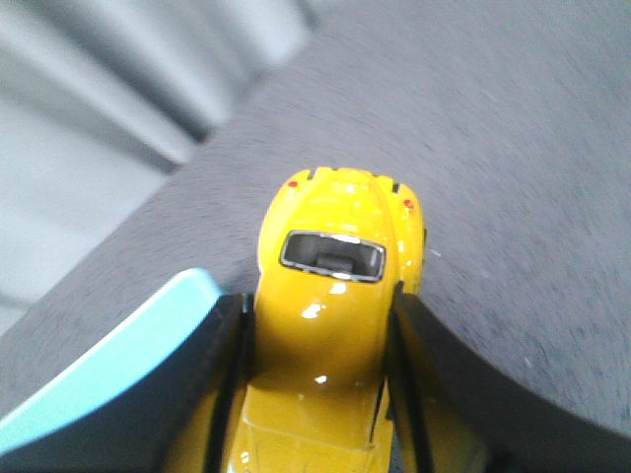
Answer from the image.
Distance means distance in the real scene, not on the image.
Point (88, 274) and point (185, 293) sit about 21.8 cm from each other.
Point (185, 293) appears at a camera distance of 32.0 cm.
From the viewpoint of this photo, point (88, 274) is 48.6 cm away.
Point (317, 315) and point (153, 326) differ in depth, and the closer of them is point (317, 315).
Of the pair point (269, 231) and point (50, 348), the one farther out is point (50, 348).
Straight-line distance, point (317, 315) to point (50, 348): 44.2 cm.
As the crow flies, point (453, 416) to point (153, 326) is 28.8 cm.
